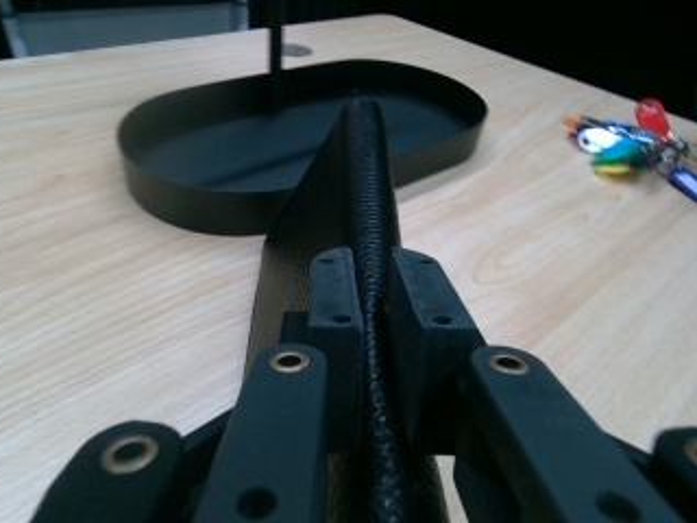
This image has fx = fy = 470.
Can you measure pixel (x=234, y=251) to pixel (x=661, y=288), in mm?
248 millimetres

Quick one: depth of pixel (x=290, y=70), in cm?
40.3 centimetres

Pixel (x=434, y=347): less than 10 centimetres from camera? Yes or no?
Yes

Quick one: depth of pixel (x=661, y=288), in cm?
28.4 centimetres

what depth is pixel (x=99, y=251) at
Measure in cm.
24.8 centimetres

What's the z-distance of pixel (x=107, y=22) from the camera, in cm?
142.1 centimetres

